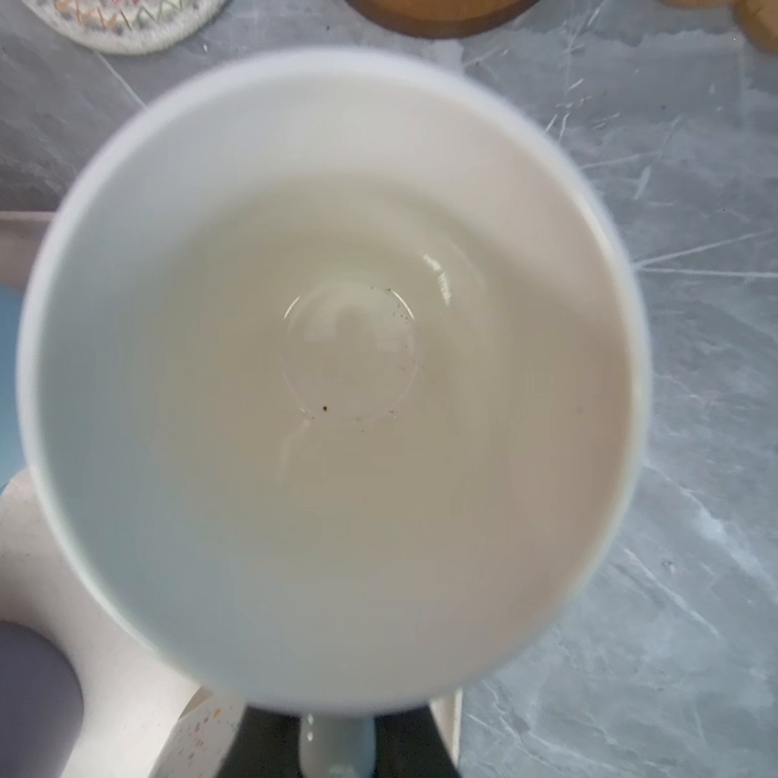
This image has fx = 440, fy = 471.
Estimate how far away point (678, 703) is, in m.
0.186
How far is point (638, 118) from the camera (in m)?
0.157
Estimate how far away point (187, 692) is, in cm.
19.7
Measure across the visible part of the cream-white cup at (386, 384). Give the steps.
Physical span ≈ 8.2 cm
Edges: (18, 362), (649, 400)
Span in pixels = √((649 − 18)² + (400 − 362)²) = 632 px
